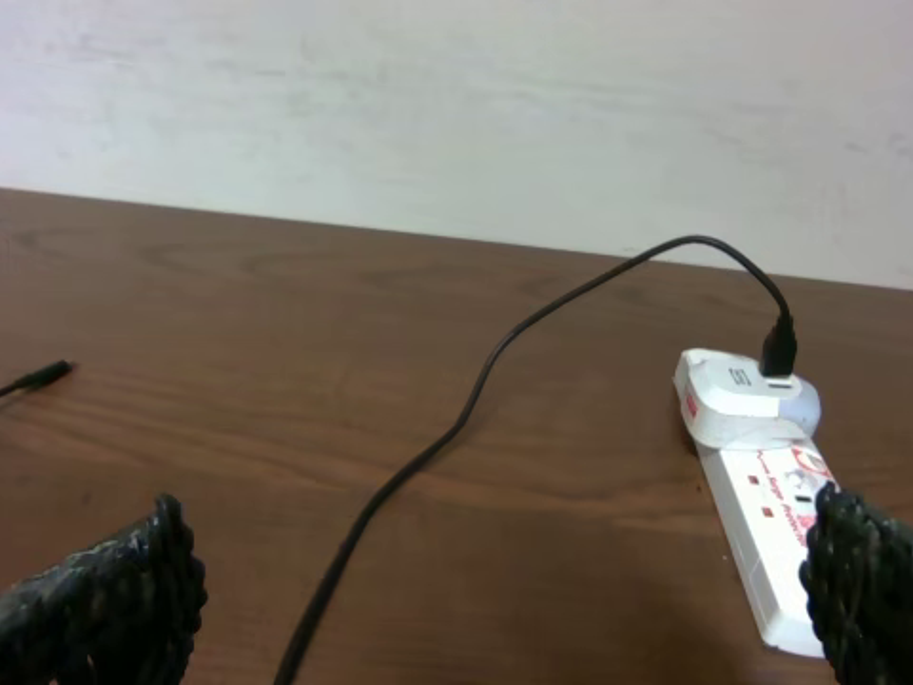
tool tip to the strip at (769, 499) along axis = 17.6cm
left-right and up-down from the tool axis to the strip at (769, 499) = Right by 13.7cm, then down by 12.9cm
